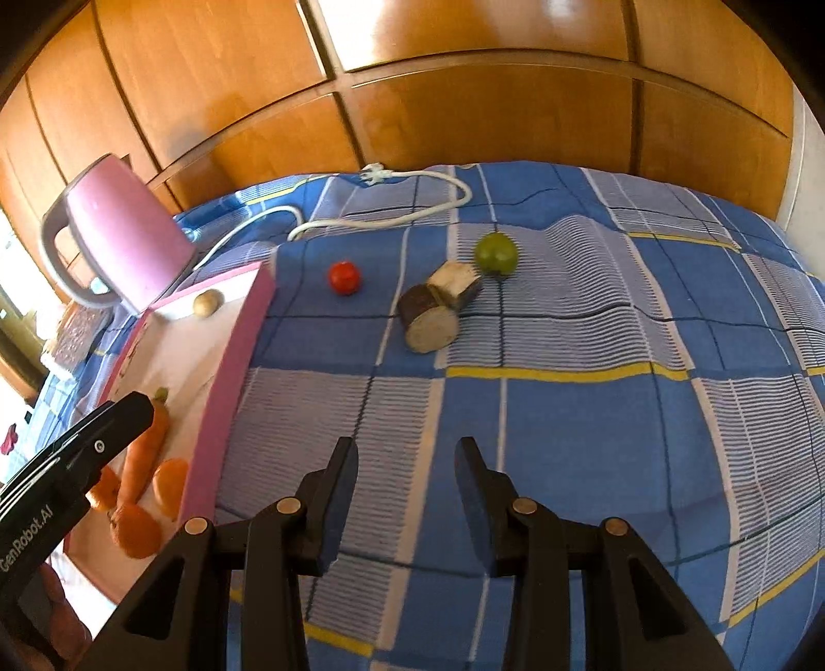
Q1. What's the camera's distance to the pink-rimmed white tray near x=227, y=393?
A1. about 7.5 in

Q2. What's the camera's distance to the red tomato near x=344, y=278?
A2. about 9.3 in

Q3. Width of the red tomato near x=344, y=278 please.
A3. about 1.0 in

